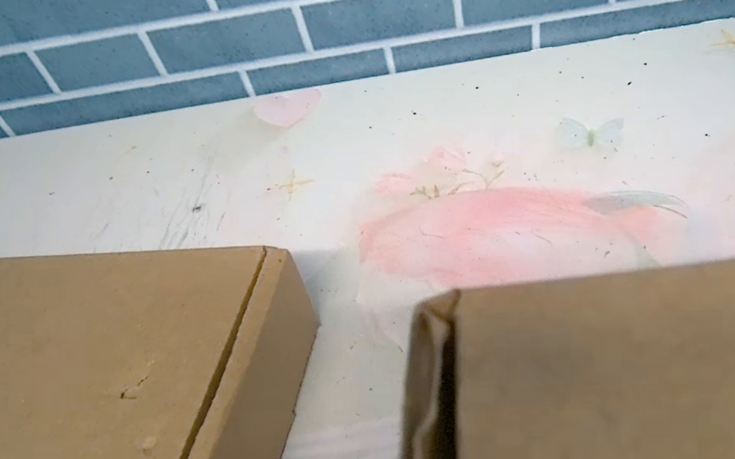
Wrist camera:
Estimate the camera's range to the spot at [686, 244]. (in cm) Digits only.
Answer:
24.9
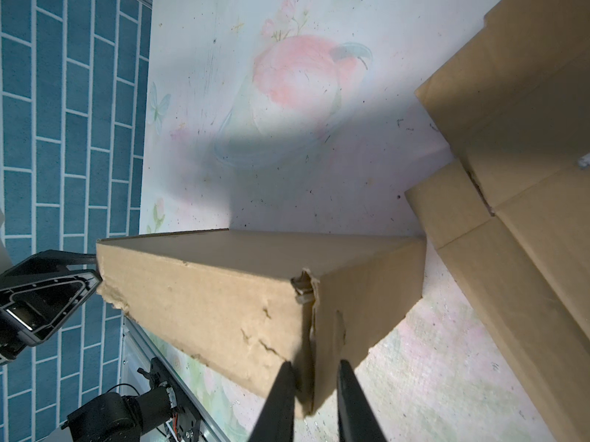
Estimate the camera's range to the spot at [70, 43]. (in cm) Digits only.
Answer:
55.8
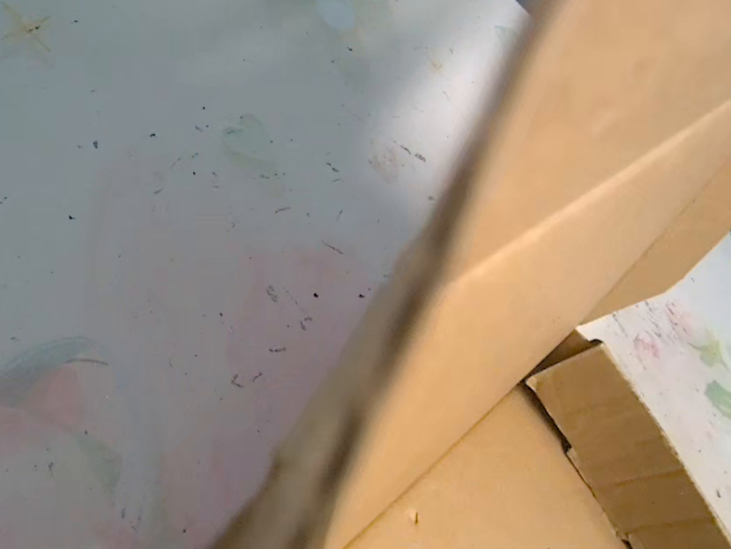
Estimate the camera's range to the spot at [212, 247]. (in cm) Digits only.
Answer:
31.0
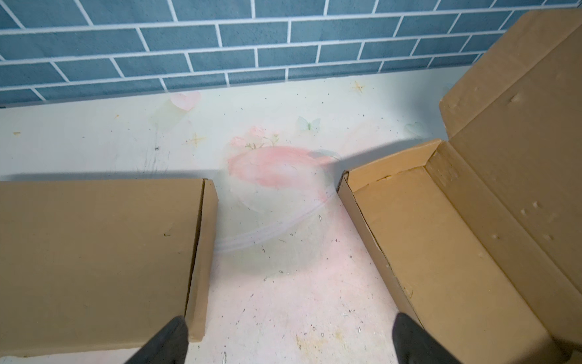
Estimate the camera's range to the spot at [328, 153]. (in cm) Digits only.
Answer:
37.6
